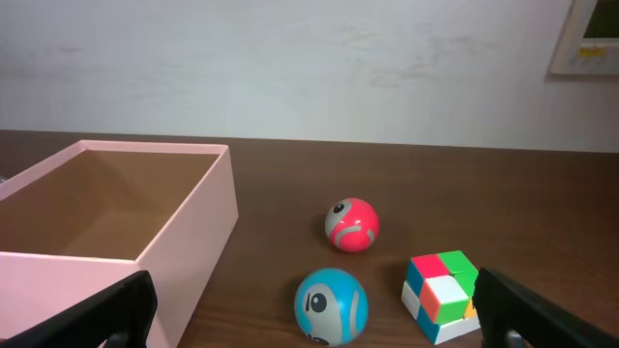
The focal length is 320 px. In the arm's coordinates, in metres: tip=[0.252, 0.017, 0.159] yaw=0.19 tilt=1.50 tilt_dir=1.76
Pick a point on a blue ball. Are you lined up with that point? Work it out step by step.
Blue ball: pixel (331, 305)
Going straight down, the gripper lands: below the image
Gap right in the image: about 0.016 m
Gap up in the image: about 0.091 m
Image right, in the arm's axes = (cos(yaw), sin(yaw)) = (cos(0.19), sin(0.19)) = (0.982, 0.189)
Image up, in the arm's axes = (-sin(yaw), cos(yaw)) = (-0.189, 0.982)
Move = gap right * image right + gap up * image up = 0.016 * (0.982, 0.189) + 0.091 * (-0.189, 0.982) = (-0.001, 0.092) m
New position = tip + move = (0.252, 0.017) + (-0.001, 0.092) = (0.251, 0.109) m
Distance to move = sqrt((-0.001)^2 + 0.092^2) = 0.092 m
Lined up (within 0.02 m)? 0.092 >= 0.02, so no
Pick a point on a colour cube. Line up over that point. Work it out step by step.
Colour cube: pixel (440, 293)
Going straight down, the gripper lands: below the image
Gap right in the image: about 0.103 m
Gap up in the image: about 0.103 m
Image right, in the arm's axes = (cos(yaw), sin(yaw)) = (cos(0.19), sin(0.19)) = (0.982, 0.189)
Image up, in the arm's axes = (-sin(yaw), cos(yaw)) = (-0.189, 0.982)
Move = gap right * image right + gap up * image up = 0.103 * (0.982, 0.189) + 0.103 * (-0.189, 0.982) = (0.082, 0.121) m
New position = tip + move = (0.252, 0.017) + (0.082, 0.121) = (0.334, 0.138) m
Distance to move = sqrt(0.082^2 + 0.121^2) = 0.146 m
Lined up before the move (within 0.02 m)? 0.146 >= 0.02, so no
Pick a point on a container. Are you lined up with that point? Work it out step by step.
Container: pixel (199, 228)
Going straight down, the gripper lands: below the image
Gap right in the image: about -0.101 m
Gap up in the image: about 0.163 m
Image right, in the arm's axes = (cos(yaw), sin(yaw)) = (cos(0.19), sin(0.19)) = (0.982, 0.189)
Image up, in the arm's axes = (-sin(yaw), cos(yaw)) = (-0.189, 0.982)
Move = gap right * image right + gap up * image up = -0.101 * (0.982, 0.189) + 0.163 * (-0.189, 0.982) = (-0.130, 0.141) m
New position = tip + move = (0.252, 0.017) + (-0.130, 0.141) = (0.122, 0.158) m
Distance to move = sqrt((-0.130)^2 + 0.141^2) = 0.192 m
Lined up (within 0.02 m)? 0.192 >= 0.02, so no
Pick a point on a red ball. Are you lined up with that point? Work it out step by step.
Red ball: pixel (352, 224)
Going straight down, the gripper lands: below the image
Gap right in the image: about 0.046 m
Gap up in the image: about 0.195 m
Image right, in the arm's axes = (cos(yaw), sin(yaw)) = (cos(0.19), sin(0.19)) = (0.982, 0.189)
Image up, in the arm's axes = (-sin(yaw), cos(yaw)) = (-0.189, 0.982)
Move = gap right * image right + gap up * image up = 0.046 * (0.982, 0.189) + 0.195 * (-0.189, 0.982) = (0.008, 0.200) m
New position = tip + move = (0.252, 0.017) + (0.008, 0.200) = (0.260, 0.217) m
Distance to move = sqrt(0.008^2 + 0.200^2) = 0.200 m
Lined up (within 0.02 m)? 0.200 >= 0.02, so no
